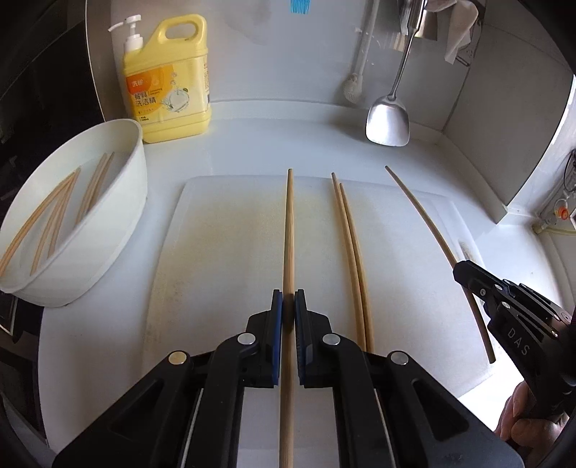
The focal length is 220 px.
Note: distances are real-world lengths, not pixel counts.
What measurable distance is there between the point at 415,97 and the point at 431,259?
15.15 inches

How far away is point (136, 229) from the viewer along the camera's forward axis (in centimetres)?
21.0

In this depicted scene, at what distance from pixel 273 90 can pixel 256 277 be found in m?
0.353

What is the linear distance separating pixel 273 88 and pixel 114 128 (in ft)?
0.945

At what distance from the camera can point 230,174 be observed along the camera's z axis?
0.270 meters

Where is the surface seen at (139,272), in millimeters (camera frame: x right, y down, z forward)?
(-148, 31, 182)

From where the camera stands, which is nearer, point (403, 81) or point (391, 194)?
point (391, 194)

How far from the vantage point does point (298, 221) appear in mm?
220

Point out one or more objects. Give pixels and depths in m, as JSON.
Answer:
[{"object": "board", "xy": [223, 252], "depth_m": 0.193}, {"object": "white bowl", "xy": [119, 216], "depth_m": 0.161}, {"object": "soap bottle", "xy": [167, 79], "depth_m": 0.225}, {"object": "steel spatula", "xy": [389, 119], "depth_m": 0.322}, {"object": "tabletop", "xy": [252, 144], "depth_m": 0.317}]

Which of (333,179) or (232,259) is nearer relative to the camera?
(232,259)

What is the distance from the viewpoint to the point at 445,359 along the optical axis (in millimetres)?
146

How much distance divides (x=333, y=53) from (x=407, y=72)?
0.163 m

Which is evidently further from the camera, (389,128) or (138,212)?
(389,128)

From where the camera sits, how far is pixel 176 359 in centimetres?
6.0

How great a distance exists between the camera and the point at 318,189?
251mm

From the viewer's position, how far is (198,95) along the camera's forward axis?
269 millimetres

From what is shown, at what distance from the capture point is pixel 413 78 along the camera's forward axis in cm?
31.3

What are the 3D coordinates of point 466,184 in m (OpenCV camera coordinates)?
(0.385, -0.121, 0.350)
